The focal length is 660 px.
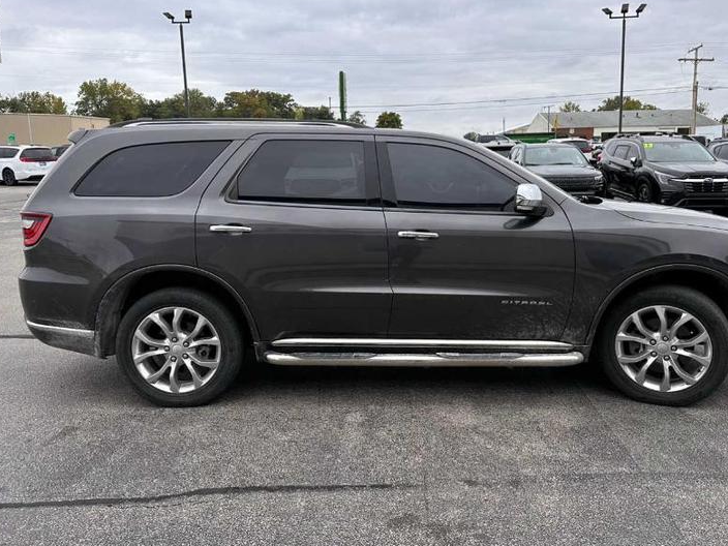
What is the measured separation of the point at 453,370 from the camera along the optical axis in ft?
16.2

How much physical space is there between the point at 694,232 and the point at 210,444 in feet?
10.4

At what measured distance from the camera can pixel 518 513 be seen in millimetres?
2955

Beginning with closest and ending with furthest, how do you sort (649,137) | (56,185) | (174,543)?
(174,543), (56,185), (649,137)

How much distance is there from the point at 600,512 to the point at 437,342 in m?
1.51

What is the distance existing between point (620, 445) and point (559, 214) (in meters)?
1.43

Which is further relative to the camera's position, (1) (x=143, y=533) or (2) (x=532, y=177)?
(2) (x=532, y=177)

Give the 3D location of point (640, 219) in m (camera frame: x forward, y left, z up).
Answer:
(4.08, -1.75, 0.34)

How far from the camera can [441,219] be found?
4.09m

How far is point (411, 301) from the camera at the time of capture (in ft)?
13.4

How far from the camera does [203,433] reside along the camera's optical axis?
12.8 feet

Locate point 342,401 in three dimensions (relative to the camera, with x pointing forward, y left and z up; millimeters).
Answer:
(4322, 135, -841)

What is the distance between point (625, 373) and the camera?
4140mm

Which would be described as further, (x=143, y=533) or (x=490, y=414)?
(x=490, y=414)

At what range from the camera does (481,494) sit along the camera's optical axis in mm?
3120

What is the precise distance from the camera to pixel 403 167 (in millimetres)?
4228

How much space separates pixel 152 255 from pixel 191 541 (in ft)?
6.29

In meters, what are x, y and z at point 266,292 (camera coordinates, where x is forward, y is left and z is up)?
(4.17, 0.61, -0.12)

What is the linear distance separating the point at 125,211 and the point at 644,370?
11.3 ft

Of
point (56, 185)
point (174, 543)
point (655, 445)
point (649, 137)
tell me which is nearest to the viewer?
point (174, 543)

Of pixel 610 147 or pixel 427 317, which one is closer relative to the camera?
pixel 427 317

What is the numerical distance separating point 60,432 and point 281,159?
2.11 meters

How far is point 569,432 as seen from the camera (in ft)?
12.4
